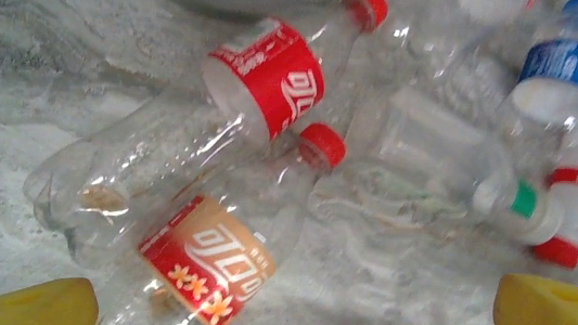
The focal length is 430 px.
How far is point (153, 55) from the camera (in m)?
0.273
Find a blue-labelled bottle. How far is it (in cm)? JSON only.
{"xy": [559, 75], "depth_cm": 31.9}
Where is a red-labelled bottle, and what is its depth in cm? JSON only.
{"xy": [260, 86], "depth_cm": 22.8}
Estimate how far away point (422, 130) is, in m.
0.274
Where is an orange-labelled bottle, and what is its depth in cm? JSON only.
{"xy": [206, 264], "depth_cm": 20.2}
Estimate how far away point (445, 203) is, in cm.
28.3
